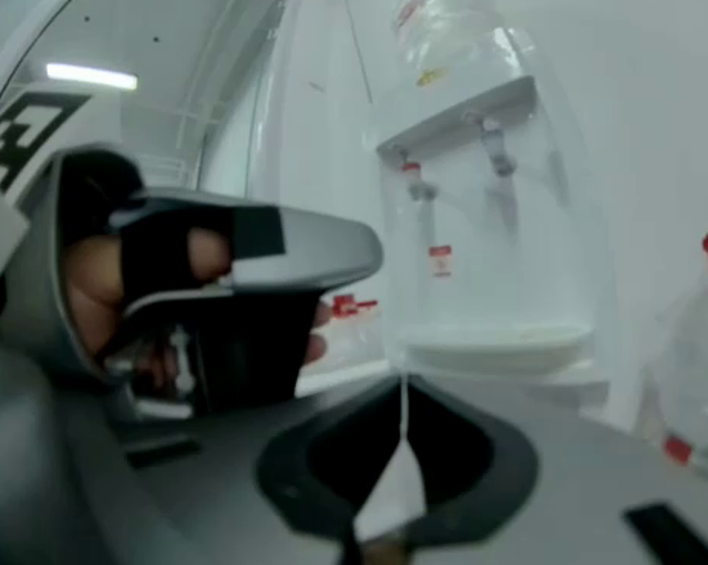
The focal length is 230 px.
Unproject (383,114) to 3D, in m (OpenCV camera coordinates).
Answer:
(0.038, -0.266, 0.309)

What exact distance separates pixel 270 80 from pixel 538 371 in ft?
3.68

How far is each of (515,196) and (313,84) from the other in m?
1.03

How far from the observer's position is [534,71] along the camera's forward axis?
0.473ft

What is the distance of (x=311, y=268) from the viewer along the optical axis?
100 millimetres

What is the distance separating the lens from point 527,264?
0.682 feet

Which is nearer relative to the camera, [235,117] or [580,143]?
[580,143]

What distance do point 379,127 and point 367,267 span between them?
0.31 meters

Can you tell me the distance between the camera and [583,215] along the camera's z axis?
0.14 meters

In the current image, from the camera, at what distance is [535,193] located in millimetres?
192

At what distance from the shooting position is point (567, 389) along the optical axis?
0.18 metres

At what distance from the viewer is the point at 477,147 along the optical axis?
0.24 m

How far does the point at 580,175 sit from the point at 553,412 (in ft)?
0.91

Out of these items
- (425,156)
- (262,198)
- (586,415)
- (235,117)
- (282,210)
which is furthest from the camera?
(235,117)

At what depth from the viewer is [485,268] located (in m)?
0.25

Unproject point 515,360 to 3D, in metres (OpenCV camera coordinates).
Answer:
(0.154, 0.080, 0.184)

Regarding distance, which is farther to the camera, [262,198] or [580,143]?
[262,198]

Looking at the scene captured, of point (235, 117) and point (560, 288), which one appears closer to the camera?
point (560, 288)

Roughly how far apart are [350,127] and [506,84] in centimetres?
69.6

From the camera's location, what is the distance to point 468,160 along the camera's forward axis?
25.0cm

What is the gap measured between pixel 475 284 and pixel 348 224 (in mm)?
214

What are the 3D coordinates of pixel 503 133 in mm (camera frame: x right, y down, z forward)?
(176, -184, 209)

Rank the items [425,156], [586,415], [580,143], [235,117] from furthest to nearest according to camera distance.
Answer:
[235,117]
[425,156]
[586,415]
[580,143]
